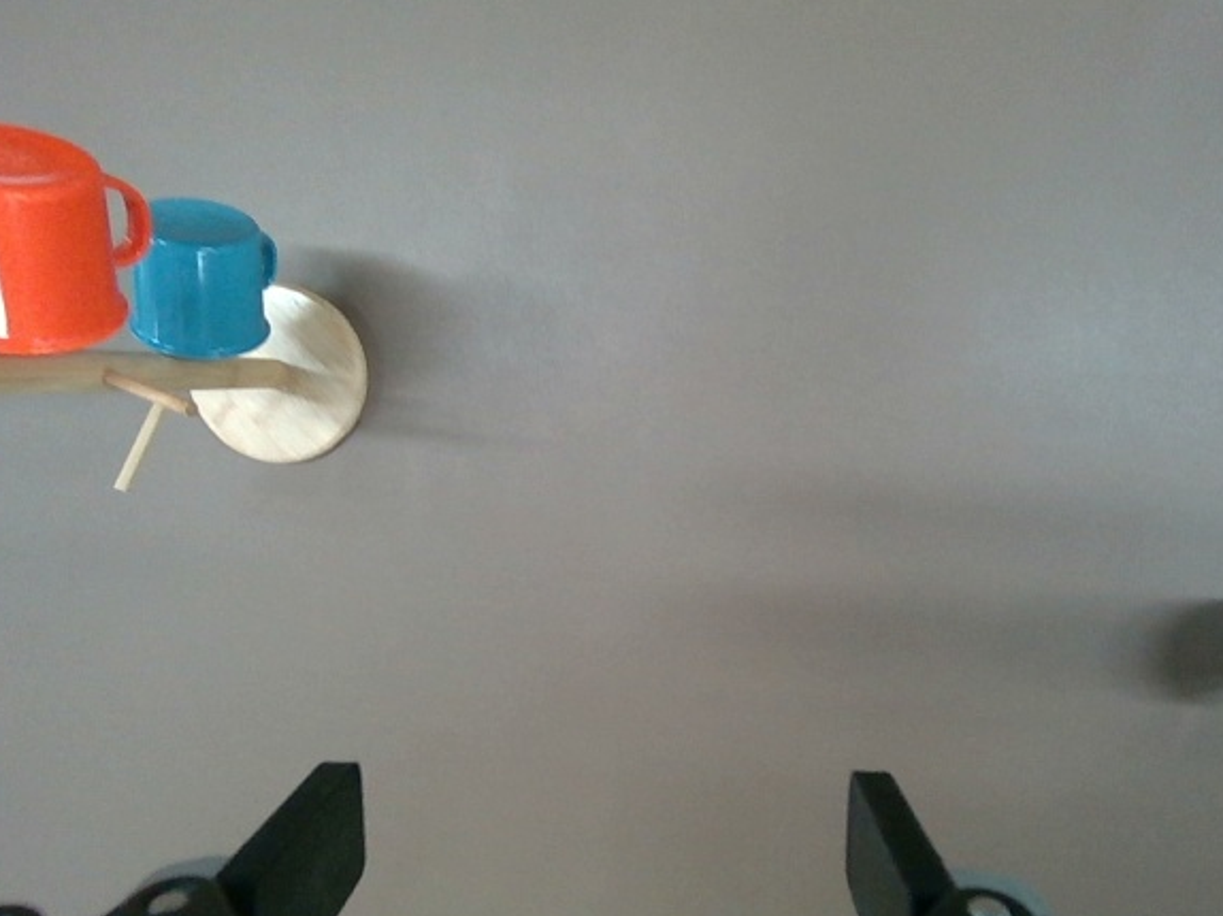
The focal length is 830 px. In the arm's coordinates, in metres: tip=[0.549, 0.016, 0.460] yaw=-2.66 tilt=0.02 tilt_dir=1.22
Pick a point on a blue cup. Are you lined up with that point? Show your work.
Blue cup: at (209, 267)
Where the gripper would land: (653, 526)
Error right in the image ~ -0.238 m
Error up in the image ~ 0.169 m
Image right, in the arm's axes = (cos(yaw), sin(yaw)) = (cos(-2.66), sin(-2.66)) = (-0.886, -0.463)
Image up, in the arm's axes = (-sin(yaw), cos(yaw)) = (0.463, -0.886)
Move = error right * image right + error up * image up = -0.238 * (-0.886, -0.463) + 0.169 * (0.463, -0.886) = (0.289, -0.040) m
Target = tip + move = (0.549, 0.016) + (0.289, -0.040) = (0.838, -0.024) m
Distance to move = sqrt(0.289**2 + (-0.040)**2) = 0.292 m
Lined up (within 0.02 m)? 0.292 >= 0.02, so no
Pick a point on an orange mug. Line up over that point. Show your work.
Orange mug: at (43, 256)
Where the gripper would land: (653, 526)
Error right in the image ~ -0.234 m
Error up in the image ~ 0.150 m
Image right, in the arm's axes = (cos(yaw), sin(yaw)) = (cos(-2.66), sin(-2.66)) = (-0.886, -0.463)
Image up, in the arm's axes = (-sin(yaw), cos(yaw)) = (0.463, -0.886)
Move = error right * image right + error up * image up = -0.234 * (-0.886, -0.463) + 0.150 * (0.463, -0.886) = (0.277, -0.025) m
Target = tip + move = (0.549, 0.016) + (0.277, -0.025) = (0.826, -0.009) m
Distance to move = sqrt(0.277**2 + (-0.025)**2) = 0.278 m
Lined up to begin with (within 0.02 m)? 0.278 >= 0.02, so no
